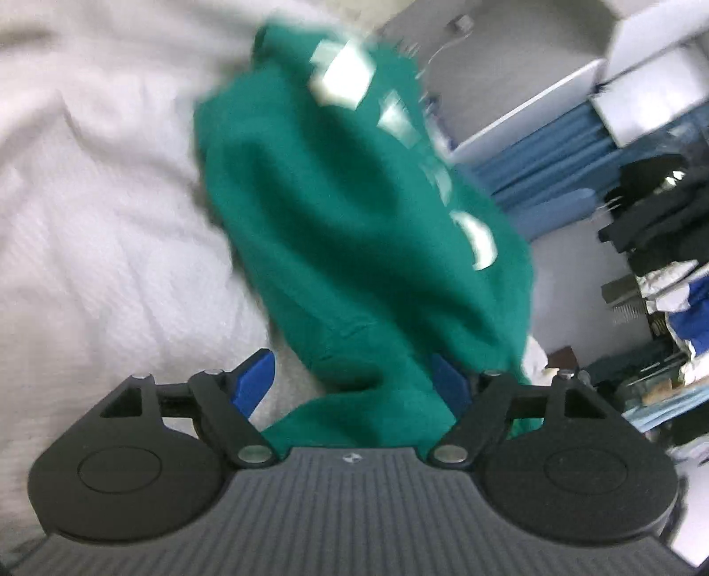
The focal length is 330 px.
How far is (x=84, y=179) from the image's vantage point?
0.128 metres

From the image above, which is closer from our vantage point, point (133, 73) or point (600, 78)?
point (133, 73)

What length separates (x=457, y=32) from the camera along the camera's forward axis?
107.6 centimetres

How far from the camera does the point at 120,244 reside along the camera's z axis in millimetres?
138

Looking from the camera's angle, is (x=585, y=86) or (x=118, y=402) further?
(x=585, y=86)

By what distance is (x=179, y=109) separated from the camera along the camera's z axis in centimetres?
19.1

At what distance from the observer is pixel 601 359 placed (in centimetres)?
200.7

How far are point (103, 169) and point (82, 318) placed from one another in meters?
0.088

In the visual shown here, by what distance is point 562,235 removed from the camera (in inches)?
77.41

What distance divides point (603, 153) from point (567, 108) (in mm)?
430

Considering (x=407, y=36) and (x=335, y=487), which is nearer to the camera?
(x=335, y=487)

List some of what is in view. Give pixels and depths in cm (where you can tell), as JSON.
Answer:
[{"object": "white bedcover", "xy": [89, 221], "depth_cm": 12.6}, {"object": "green sweatshirt", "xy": [346, 221]}]

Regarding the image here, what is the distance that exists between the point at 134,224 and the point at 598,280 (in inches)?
99.47

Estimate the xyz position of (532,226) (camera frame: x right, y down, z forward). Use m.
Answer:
(0.860, -0.266, 1.429)

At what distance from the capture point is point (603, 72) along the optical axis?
968 mm

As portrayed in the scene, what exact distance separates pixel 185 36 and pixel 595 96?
2.205 metres

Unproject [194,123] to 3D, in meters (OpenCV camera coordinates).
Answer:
(-0.116, -0.114, 0.200)

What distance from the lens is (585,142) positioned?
1.630 metres
